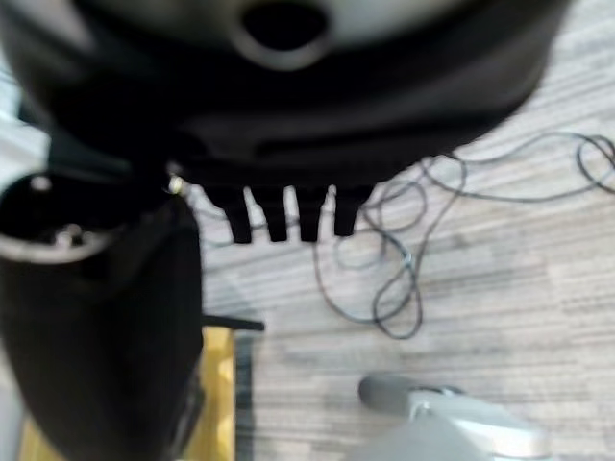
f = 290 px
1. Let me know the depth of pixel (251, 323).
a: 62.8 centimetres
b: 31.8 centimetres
a
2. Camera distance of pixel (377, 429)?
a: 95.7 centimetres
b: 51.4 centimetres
b
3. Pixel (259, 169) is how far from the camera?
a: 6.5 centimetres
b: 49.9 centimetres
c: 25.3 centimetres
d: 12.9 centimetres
a
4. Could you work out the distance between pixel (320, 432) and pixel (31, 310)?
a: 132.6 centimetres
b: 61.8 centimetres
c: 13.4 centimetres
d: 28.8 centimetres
b
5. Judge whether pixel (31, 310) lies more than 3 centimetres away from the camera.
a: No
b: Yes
b
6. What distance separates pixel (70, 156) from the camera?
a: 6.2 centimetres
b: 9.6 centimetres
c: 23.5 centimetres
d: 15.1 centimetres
a
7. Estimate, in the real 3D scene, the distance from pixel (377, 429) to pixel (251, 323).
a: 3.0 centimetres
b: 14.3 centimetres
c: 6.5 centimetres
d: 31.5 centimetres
d
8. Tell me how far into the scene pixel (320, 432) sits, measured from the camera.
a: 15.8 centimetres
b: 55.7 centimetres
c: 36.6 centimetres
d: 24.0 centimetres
b
